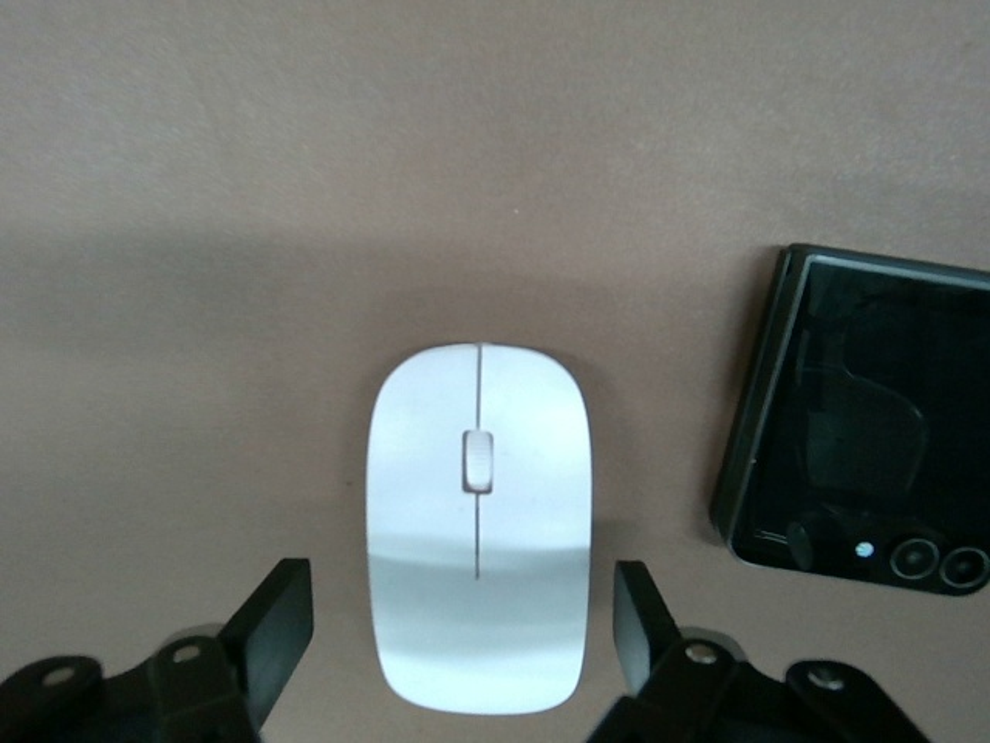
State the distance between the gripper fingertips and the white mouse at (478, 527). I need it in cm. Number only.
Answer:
3.5
